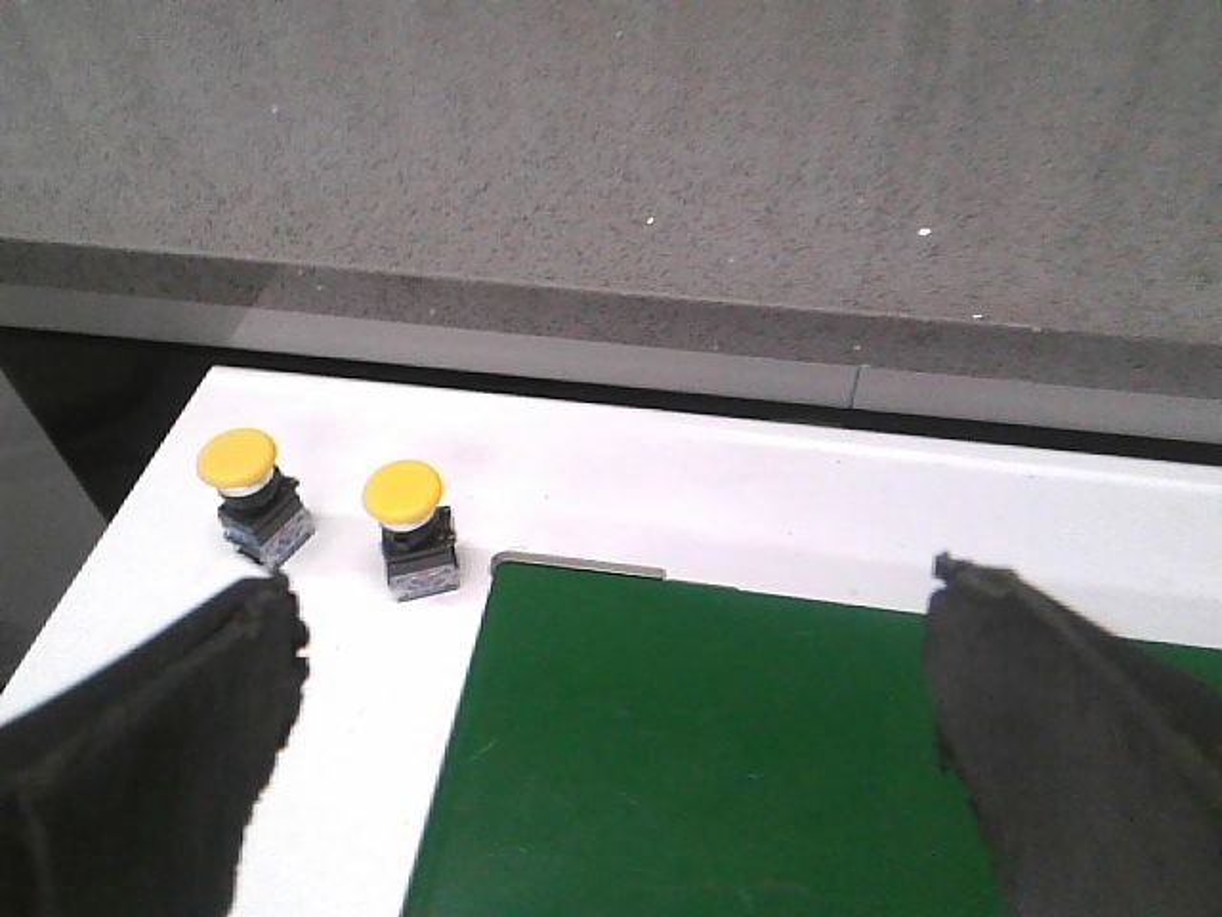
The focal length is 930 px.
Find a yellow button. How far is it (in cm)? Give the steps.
Pixel: (405, 488)
Opposite edges: (363, 492), (442, 492)
Apparent size = 442 - 363 = 79 px
Physical size ~ 3.7 cm
Distance = focal length * physical size / apparent size = 930 * 3.7 / 79 = 43.6 cm
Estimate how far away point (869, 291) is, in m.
0.512
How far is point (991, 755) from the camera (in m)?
0.094
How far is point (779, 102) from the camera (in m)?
0.659
